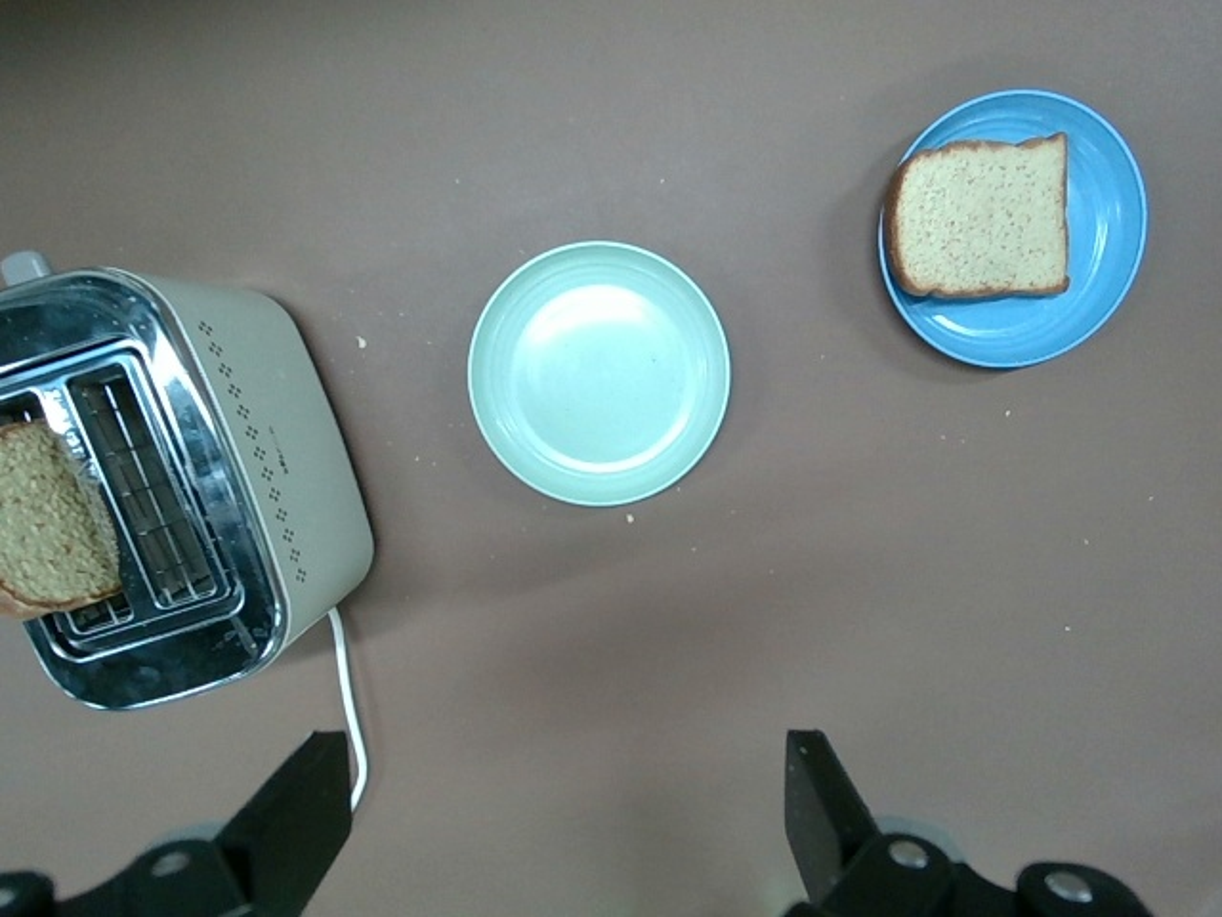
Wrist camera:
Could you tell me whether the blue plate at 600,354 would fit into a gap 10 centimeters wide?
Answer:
No.
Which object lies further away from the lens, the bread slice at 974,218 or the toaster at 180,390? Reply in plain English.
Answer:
The bread slice lies farther out.
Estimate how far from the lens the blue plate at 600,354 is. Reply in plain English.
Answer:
Approximately 57.6 centimeters.
